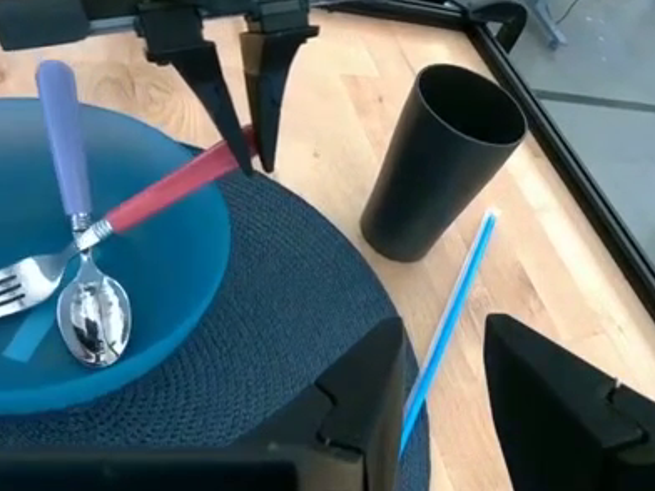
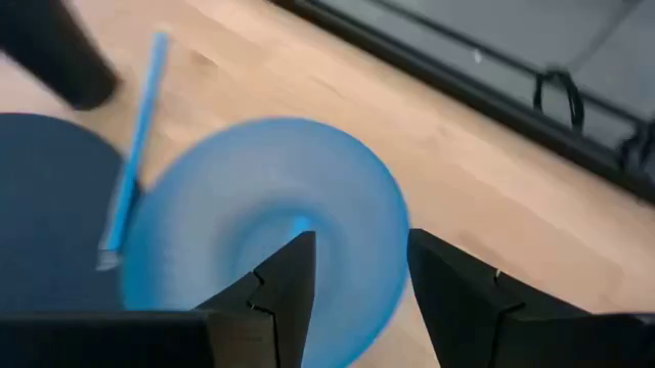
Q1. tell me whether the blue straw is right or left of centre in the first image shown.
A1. right

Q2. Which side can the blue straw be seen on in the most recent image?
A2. left

